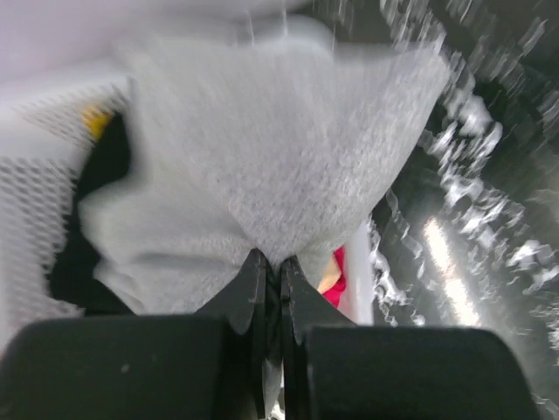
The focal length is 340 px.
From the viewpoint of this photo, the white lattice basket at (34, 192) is 0.346m away.
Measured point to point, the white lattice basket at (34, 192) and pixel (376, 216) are 0.351m apart.
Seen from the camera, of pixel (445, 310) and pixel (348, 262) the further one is pixel (445, 310).
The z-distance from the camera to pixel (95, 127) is 0.310m.
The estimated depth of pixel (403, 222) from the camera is 0.339m.
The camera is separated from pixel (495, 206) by 0.321m.
